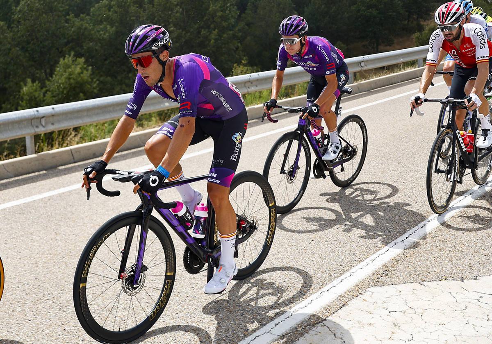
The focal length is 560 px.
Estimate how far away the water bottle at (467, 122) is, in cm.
662.9
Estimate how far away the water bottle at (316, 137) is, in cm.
660.2
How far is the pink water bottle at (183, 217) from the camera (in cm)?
421.1
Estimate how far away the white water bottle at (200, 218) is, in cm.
432.0
